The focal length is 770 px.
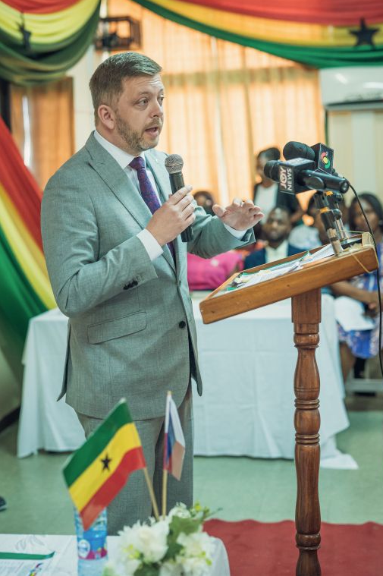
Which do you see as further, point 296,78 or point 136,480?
point 296,78

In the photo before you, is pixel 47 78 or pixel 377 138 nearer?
pixel 47 78

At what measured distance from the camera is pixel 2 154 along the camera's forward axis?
13.2 ft

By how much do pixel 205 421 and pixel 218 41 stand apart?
3.20 meters

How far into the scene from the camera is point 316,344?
192 cm

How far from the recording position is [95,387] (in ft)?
6.34

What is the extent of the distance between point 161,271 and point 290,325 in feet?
5.62

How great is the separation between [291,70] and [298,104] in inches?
9.9

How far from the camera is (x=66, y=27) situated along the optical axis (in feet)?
14.9

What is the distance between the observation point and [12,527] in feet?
10.0

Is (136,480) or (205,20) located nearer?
(136,480)

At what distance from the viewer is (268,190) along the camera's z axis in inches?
213

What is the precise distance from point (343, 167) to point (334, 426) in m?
2.57

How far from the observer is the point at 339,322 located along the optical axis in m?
4.34

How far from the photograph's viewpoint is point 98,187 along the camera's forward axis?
1905 mm

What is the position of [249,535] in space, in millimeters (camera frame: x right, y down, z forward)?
(210, 901, 2816)

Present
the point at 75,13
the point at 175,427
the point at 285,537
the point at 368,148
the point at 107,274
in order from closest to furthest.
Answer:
the point at 175,427 < the point at 107,274 < the point at 285,537 < the point at 75,13 < the point at 368,148

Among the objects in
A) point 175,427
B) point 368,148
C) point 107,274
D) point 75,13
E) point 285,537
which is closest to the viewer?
point 175,427

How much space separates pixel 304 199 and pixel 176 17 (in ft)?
5.20

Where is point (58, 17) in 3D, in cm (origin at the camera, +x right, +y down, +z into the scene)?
(-77, -156, 445)

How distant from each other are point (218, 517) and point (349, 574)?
0.71 m

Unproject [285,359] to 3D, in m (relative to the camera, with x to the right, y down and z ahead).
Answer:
(0.44, 0.33, 3.59)

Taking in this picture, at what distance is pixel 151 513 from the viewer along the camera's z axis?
2.04 m
